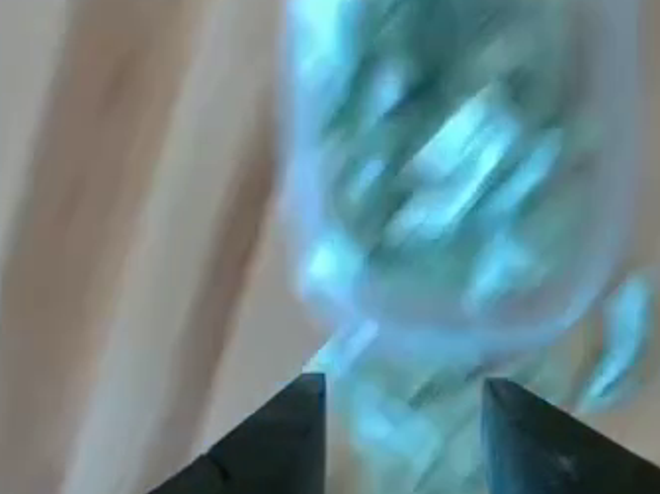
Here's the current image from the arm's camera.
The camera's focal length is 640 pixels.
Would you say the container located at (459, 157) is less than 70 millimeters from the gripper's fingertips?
no
